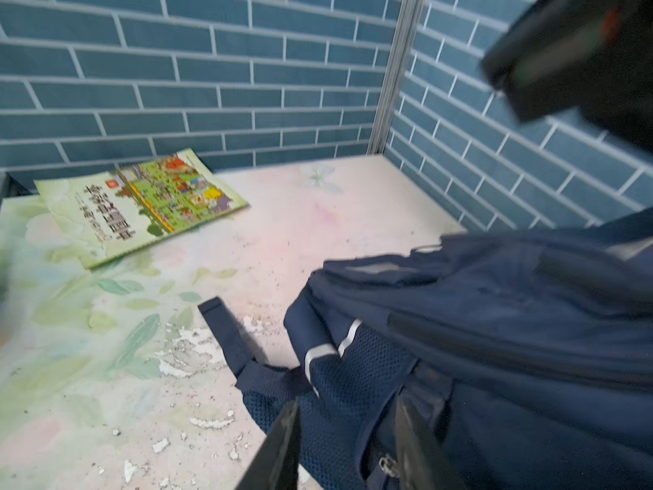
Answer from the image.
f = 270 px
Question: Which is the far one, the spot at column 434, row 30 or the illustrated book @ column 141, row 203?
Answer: The spot at column 434, row 30.

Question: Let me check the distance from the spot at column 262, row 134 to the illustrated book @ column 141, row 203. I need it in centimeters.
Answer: 28.0 cm.

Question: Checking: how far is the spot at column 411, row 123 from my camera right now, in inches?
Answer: 26.8 in.

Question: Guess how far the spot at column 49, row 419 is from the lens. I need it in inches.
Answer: 10.2 in.

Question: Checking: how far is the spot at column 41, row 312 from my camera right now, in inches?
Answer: 12.8 in.

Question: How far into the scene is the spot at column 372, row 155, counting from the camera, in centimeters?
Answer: 79.1 cm.

